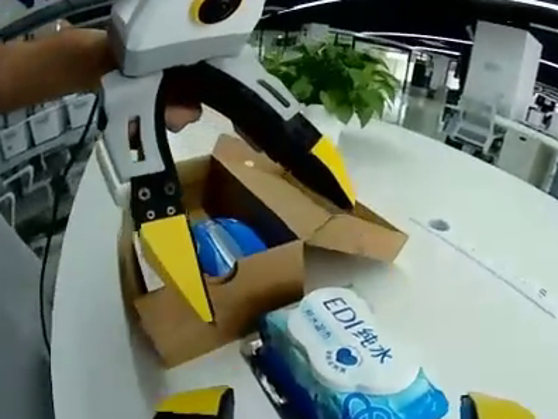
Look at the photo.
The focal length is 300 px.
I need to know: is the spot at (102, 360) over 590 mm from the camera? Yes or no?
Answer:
No.
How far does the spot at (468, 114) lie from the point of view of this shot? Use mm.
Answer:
2742
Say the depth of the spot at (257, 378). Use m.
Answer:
0.229
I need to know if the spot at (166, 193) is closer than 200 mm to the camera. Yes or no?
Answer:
Yes.
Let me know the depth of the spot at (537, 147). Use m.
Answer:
2.029
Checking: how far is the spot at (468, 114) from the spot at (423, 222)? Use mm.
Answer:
3128
